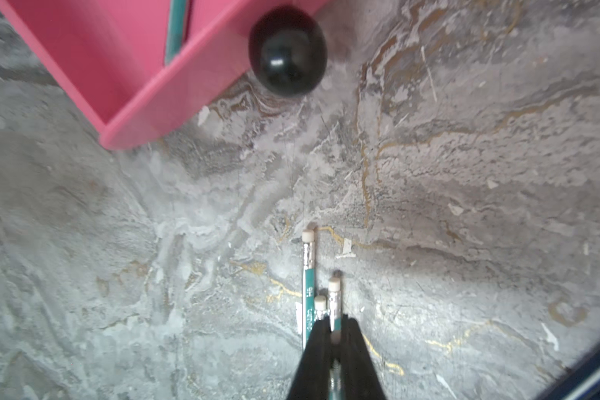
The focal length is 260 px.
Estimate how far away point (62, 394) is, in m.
0.227
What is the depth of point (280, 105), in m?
0.151
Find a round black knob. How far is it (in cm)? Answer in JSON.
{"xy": [287, 47], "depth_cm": 9.1}
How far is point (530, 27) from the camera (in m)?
0.115
